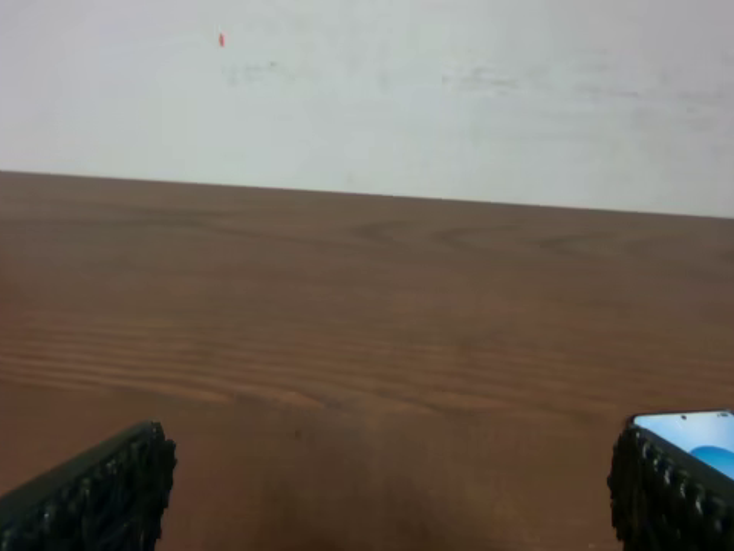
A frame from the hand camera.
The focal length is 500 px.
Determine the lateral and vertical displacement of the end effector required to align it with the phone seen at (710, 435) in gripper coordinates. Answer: right 0.195 metres; down 0.151 metres
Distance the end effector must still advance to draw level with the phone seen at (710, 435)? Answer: 0.161 metres
